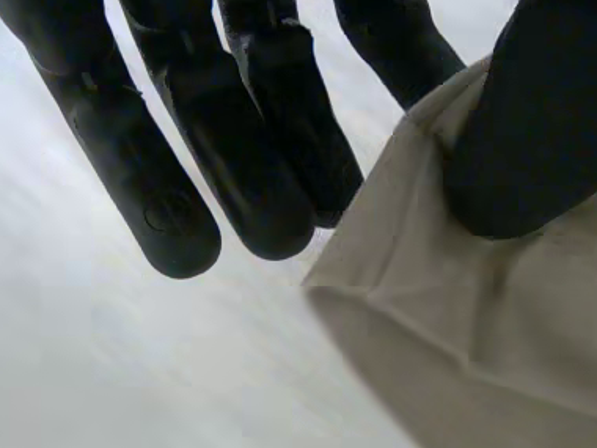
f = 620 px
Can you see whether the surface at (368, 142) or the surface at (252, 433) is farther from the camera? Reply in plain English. The surface at (368, 142) sits farther back.
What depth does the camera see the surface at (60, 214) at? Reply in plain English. Its depth is about 24.2 inches.
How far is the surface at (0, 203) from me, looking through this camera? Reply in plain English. Close to 24.4 inches.
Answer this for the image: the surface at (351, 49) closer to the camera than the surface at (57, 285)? no
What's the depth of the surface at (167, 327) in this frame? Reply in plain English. Depth: 22.1 inches.
